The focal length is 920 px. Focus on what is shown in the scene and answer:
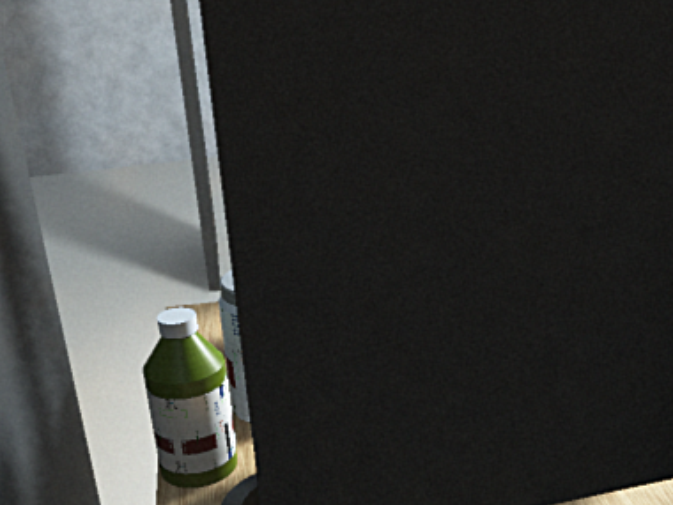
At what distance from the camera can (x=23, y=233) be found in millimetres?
985

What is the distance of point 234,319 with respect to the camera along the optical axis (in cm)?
81.3

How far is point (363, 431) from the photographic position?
18.64 inches

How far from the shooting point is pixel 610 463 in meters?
0.52

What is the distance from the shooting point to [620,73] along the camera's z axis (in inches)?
17.09

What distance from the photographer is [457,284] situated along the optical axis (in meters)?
0.46

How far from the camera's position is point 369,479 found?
0.48 metres

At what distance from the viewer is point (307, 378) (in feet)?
1.49

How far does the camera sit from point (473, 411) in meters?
0.48
